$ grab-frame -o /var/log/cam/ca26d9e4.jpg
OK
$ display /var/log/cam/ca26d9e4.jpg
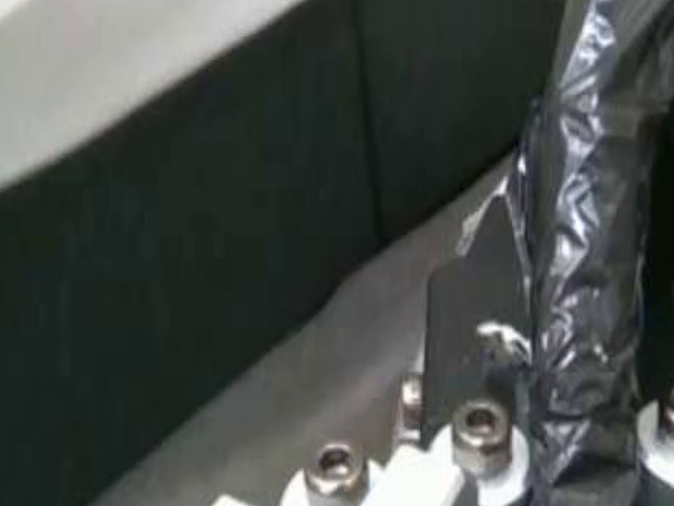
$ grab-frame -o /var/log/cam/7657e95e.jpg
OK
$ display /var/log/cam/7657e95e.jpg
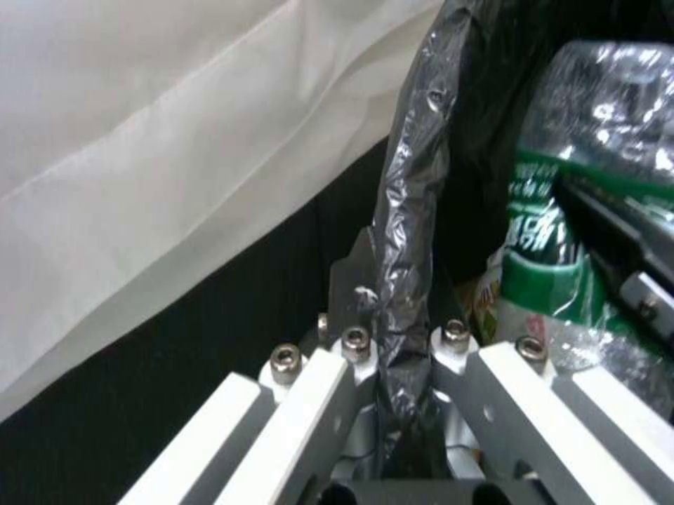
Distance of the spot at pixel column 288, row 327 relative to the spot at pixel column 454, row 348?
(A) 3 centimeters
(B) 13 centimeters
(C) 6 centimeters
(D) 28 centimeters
B
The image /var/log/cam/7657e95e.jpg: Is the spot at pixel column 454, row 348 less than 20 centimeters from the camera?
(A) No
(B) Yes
B
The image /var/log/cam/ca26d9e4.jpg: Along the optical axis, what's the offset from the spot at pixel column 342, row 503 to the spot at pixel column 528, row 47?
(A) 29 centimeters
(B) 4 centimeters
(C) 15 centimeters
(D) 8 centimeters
C
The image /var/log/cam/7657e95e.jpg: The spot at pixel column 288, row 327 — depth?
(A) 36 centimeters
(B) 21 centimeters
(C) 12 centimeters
B
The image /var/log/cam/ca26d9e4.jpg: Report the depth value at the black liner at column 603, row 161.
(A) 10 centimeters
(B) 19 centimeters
A
